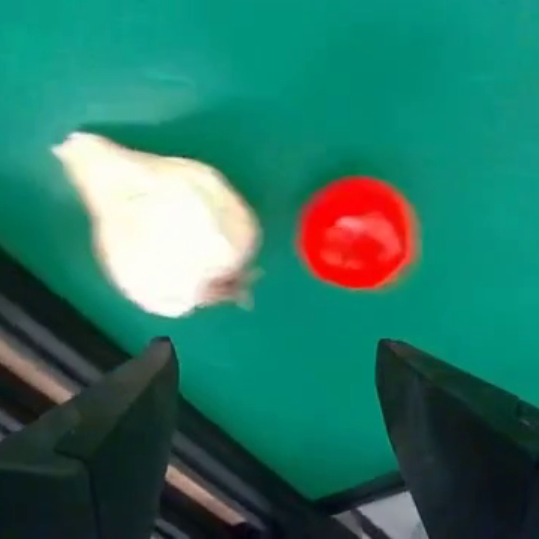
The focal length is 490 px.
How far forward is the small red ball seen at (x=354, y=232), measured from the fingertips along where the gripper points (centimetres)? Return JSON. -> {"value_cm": 3.2}
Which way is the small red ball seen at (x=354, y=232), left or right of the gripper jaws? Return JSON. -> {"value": "right"}
